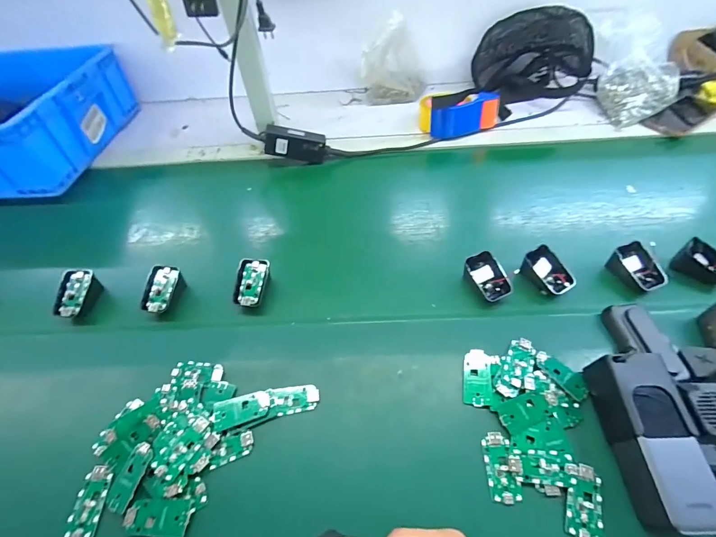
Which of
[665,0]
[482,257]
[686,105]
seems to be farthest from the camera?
[665,0]

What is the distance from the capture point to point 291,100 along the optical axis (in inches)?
35.99

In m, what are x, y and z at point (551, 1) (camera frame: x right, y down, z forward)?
(0.558, -0.773, 1.036)

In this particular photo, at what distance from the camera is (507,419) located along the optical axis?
0.395m

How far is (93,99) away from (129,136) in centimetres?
9.7

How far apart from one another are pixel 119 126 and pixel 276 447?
2.818 feet

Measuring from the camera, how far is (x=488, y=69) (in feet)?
2.733

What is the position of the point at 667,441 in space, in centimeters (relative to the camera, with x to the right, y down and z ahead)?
(29.1, 16.2, 33.7)

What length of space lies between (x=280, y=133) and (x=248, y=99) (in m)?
0.081

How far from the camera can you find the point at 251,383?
0.447m

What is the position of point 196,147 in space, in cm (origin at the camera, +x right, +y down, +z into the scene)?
(-35.5, -26.6, 78.8)

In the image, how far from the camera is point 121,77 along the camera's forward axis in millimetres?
875

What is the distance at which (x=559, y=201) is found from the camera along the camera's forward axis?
0.625 metres

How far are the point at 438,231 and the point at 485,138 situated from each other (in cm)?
30.1

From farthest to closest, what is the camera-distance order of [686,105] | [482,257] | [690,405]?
1. [686,105]
2. [482,257]
3. [690,405]

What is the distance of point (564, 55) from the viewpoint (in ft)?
2.661

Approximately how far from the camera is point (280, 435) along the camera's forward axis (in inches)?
15.93

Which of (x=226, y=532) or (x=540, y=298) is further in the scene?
(x=540, y=298)

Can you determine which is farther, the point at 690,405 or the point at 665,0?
the point at 665,0

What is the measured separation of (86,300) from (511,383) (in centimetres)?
59.0

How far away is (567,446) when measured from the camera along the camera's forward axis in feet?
1.241

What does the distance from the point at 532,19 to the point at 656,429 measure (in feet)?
2.617

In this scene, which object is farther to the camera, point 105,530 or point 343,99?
point 343,99
